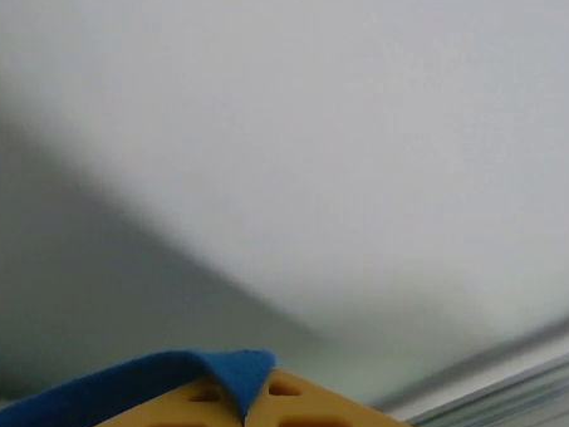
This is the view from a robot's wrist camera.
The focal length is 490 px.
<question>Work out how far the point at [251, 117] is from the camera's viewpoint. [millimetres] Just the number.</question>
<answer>394</answer>
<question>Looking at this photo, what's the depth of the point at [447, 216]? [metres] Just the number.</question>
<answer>0.561</answer>
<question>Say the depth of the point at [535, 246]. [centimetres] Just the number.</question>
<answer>65.9</answer>
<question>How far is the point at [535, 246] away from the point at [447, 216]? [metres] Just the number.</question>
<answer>0.177</answer>
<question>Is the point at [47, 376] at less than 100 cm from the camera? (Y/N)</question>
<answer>Y.</answer>
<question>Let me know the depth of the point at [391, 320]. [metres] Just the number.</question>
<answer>0.723</answer>
